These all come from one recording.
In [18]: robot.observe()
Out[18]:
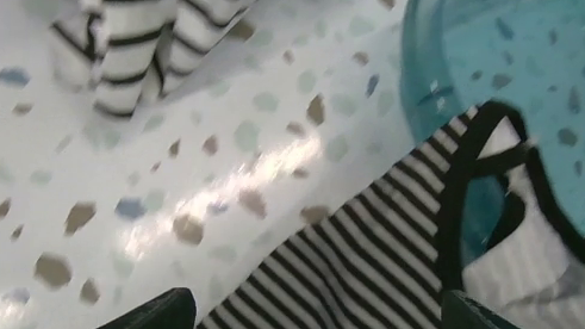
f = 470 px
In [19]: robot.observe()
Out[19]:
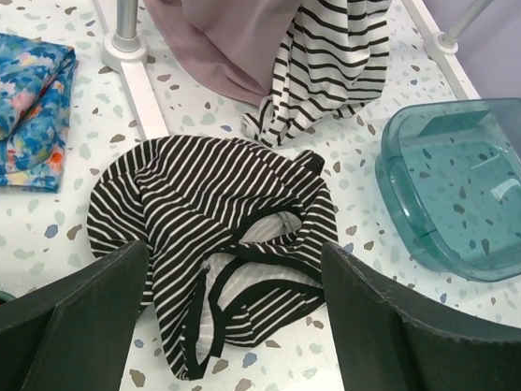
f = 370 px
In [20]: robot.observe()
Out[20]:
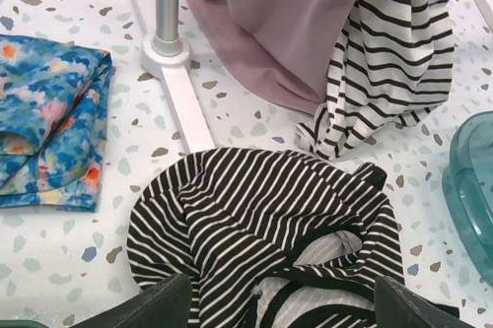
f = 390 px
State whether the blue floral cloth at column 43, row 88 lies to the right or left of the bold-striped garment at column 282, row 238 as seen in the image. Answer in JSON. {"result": "left"}
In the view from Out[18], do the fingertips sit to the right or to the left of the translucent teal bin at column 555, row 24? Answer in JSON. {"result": "left"}
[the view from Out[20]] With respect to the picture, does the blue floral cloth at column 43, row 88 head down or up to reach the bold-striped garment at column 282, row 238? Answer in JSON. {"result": "down"}
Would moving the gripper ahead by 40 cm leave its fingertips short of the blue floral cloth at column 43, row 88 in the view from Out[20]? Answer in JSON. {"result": false}
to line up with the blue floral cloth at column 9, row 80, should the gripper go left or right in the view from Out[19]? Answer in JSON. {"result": "left"}
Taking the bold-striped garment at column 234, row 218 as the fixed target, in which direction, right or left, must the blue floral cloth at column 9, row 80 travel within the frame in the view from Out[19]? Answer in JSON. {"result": "right"}
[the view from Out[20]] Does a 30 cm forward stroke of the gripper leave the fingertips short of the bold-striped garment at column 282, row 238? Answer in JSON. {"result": false}
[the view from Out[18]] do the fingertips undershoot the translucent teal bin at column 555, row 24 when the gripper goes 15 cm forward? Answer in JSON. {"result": true}
